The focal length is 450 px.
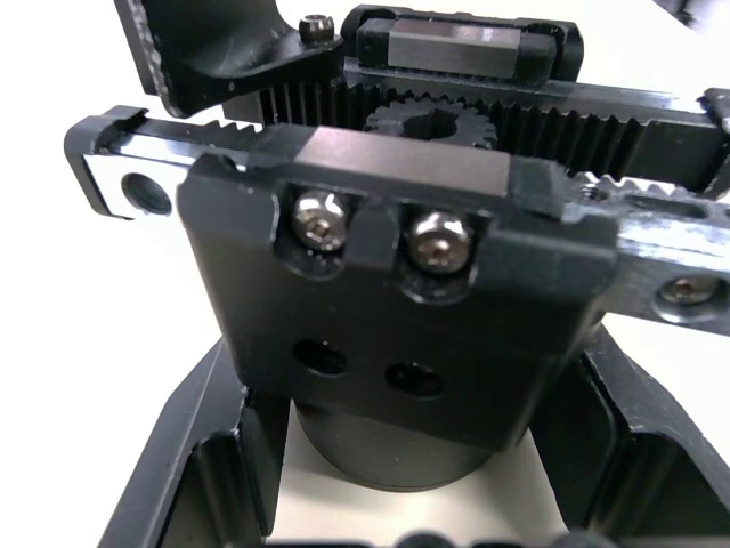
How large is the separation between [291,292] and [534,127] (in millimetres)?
40

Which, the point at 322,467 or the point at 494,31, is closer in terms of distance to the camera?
the point at 494,31

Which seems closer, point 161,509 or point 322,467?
point 161,509

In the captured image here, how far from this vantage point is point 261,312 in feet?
0.16

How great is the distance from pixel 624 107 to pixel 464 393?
0.04 m

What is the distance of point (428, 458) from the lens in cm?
7.2

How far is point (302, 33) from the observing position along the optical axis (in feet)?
0.20

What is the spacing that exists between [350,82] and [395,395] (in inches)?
1.65

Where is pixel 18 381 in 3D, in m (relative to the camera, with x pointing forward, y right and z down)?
(0.096, -0.074, 0.024)

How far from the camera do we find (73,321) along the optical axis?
107 millimetres

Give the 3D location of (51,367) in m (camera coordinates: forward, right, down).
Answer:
(0.099, -0.069, 0.021)

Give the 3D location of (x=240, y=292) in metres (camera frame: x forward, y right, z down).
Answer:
(0.049, -0.013, 0.002)

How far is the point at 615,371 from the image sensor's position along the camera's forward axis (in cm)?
6.3

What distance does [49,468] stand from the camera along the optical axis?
8.4 centimetres

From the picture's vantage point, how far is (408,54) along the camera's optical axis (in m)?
0.06

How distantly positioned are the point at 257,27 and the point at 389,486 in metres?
0.08

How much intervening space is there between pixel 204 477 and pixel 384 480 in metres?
0.03

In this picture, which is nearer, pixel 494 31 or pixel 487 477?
pixel 494 31

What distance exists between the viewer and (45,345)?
10.3 centimetres

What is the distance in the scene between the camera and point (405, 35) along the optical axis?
0.06 meters
